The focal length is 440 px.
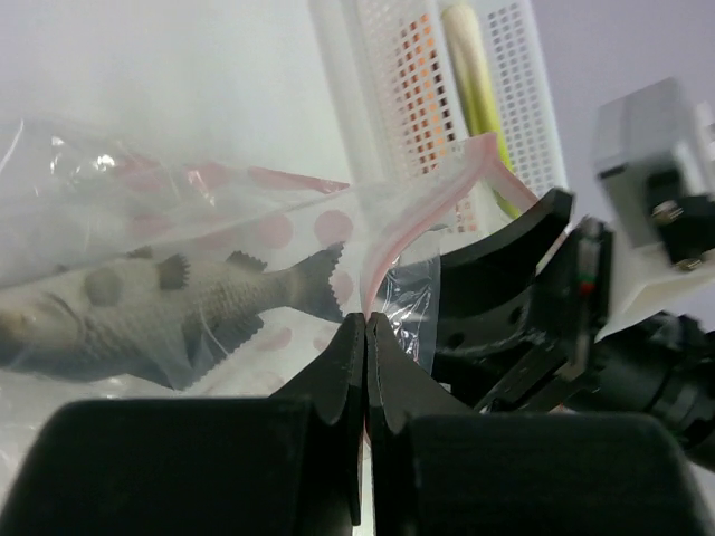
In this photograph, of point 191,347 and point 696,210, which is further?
point 191,347

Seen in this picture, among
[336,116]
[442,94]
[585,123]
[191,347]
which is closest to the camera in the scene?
[191,347]

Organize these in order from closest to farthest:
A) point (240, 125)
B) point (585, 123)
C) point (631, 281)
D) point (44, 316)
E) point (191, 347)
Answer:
point (631, 281) < point (44, 316) < point (191, 347) < point (240, 125) < point (585, 123)

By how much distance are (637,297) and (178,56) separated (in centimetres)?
31.2

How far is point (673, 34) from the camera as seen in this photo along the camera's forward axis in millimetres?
592

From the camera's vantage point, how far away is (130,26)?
10.95 inches

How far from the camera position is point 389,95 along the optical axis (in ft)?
1.440

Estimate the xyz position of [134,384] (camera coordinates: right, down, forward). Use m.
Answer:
(-0.127, 0.064, 0.240)

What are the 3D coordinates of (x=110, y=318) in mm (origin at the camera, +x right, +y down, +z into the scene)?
(-129, 26, 221)

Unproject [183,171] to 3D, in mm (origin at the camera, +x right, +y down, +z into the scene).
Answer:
(-121, -66, 293)

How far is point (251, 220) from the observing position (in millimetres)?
301

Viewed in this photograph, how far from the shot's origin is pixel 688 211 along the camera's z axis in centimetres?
11.9

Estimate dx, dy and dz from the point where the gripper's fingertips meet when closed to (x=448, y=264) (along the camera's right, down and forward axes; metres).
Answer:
(0.041, -0.021, 0.067)

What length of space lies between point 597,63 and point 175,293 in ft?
2.281

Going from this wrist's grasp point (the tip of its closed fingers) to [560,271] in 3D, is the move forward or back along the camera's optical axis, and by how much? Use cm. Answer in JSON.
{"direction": "forward", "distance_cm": 2.4}

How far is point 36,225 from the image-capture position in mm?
232

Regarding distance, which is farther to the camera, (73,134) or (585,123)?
(585,123)

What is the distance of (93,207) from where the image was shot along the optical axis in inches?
9.91

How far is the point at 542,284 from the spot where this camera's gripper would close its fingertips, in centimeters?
8.1

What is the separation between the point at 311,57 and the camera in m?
0.396

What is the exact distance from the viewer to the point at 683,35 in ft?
1.919

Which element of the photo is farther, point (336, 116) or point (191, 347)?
point (336, 116)

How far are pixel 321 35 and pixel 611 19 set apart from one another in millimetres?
484

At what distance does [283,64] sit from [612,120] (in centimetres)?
30.3

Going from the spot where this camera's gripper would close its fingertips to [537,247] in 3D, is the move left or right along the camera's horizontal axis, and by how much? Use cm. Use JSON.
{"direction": "right", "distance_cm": 7.8}

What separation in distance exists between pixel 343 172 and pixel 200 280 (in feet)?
0.662

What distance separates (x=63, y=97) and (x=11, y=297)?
11.7cm
